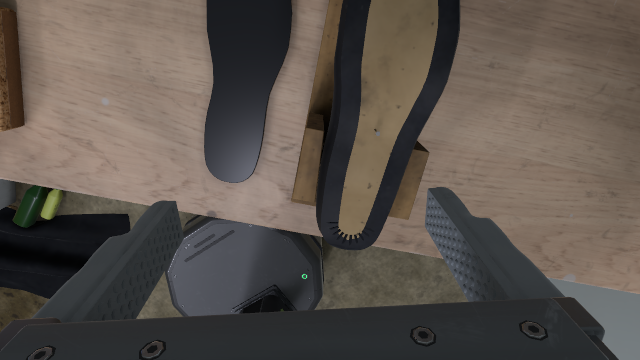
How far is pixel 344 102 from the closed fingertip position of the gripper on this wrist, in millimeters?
115

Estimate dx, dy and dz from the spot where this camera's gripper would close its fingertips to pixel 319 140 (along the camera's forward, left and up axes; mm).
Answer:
(112, -7, 45)

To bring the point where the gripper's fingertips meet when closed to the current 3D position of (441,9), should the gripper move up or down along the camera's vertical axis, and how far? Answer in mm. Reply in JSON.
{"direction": "up", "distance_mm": 124}

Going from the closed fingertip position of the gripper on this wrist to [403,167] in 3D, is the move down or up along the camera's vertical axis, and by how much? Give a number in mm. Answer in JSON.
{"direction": "up", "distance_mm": 24}

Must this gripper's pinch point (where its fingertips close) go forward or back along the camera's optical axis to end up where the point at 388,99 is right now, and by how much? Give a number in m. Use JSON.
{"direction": "forward", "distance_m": 0.087}

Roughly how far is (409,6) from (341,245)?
0.179 meters

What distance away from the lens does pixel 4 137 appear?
14.51 inches

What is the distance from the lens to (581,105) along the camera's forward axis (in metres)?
0.357

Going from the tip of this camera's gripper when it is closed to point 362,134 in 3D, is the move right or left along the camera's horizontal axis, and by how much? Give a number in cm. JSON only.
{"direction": "right", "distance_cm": 3.8}

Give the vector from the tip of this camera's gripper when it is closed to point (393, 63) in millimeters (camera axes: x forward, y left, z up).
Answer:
(78, -57, 93)

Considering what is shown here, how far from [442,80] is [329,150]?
0.301 ft

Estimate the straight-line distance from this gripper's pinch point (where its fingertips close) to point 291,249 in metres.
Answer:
0.981

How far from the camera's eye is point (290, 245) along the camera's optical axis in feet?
3.659

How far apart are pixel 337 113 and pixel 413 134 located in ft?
0.187

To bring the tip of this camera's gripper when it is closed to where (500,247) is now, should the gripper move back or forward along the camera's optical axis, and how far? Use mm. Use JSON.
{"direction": "back", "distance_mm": 49}

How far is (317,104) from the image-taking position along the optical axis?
1.107 feet

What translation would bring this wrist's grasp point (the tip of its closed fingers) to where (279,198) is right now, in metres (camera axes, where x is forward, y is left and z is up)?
(0.228, 0.037, -0.005)

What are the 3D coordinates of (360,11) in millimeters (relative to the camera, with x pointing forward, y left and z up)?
(230, -26, 108)

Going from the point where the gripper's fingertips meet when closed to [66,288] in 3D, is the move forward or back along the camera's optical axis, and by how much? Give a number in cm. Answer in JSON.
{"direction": "back", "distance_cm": 5.9}

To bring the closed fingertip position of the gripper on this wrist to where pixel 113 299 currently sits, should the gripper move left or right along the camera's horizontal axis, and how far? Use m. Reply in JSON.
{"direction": "left", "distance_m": 0.054}
